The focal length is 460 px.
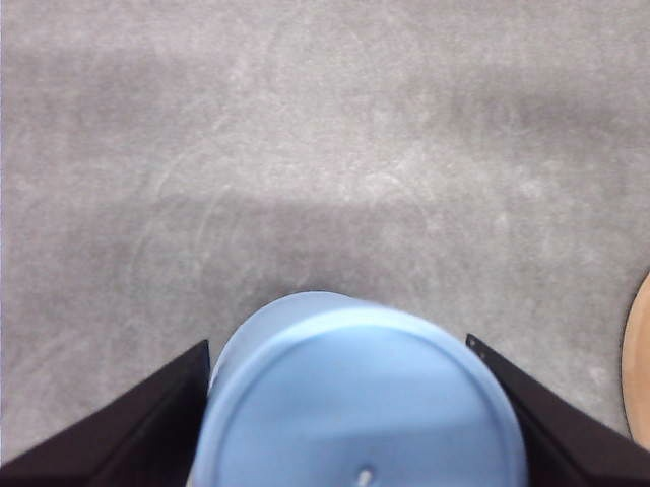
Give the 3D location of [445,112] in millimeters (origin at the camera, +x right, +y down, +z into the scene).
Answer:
(51, -62, 221)

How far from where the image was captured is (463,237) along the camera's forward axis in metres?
0.21

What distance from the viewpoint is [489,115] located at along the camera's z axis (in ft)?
0.73

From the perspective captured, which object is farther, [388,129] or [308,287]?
[388,129]

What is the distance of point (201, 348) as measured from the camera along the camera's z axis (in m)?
0.12

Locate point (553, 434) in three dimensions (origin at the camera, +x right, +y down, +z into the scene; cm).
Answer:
(3.8, 3.4, 8.2)

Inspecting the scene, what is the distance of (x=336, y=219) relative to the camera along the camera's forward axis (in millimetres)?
202

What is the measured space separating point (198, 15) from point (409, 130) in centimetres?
11.0

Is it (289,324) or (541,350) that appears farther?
(541,350)

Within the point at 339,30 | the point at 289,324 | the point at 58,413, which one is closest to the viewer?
the point at 289,324

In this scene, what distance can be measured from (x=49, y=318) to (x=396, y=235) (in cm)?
14.3

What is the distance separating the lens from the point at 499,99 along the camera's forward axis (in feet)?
0.74

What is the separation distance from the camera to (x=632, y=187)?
22.7cm

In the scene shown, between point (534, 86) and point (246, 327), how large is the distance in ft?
0.59

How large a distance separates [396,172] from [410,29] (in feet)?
0.25

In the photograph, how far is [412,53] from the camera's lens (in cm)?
22.5

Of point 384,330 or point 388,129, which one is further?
point 388,129

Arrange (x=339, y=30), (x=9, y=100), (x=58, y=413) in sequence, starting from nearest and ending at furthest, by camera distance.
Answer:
1. (x=58, y=413)
2. (x=9, y=100)
3. (x=339, y=30)

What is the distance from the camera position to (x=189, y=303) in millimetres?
186

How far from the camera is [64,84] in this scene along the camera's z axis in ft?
0.65

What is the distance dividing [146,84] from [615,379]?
9.59 inches

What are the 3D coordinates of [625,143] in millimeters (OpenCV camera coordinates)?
(143, -50, 232)
